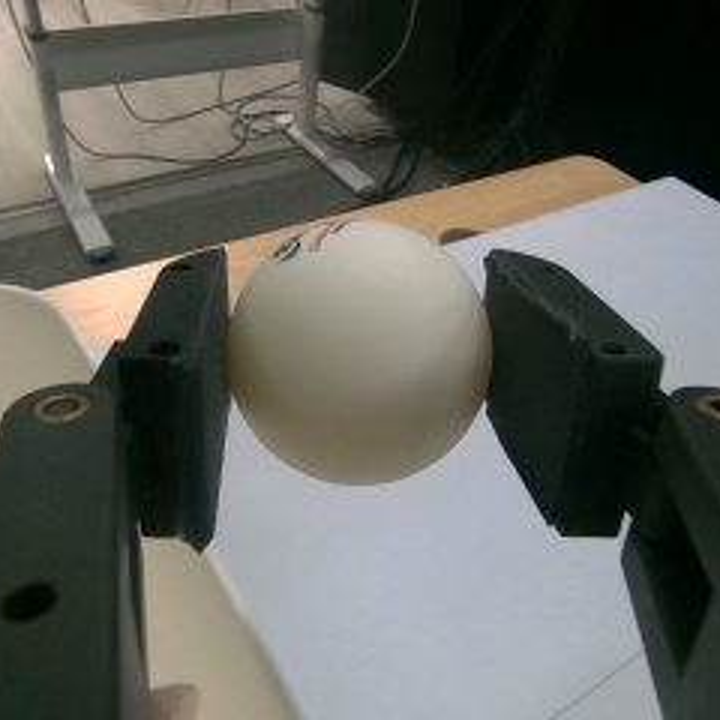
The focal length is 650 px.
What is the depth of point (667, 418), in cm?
7.7
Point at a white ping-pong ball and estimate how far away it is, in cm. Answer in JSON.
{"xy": [355, 331], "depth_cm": 9.9}
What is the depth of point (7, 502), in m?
0.062
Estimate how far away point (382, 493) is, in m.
0.346
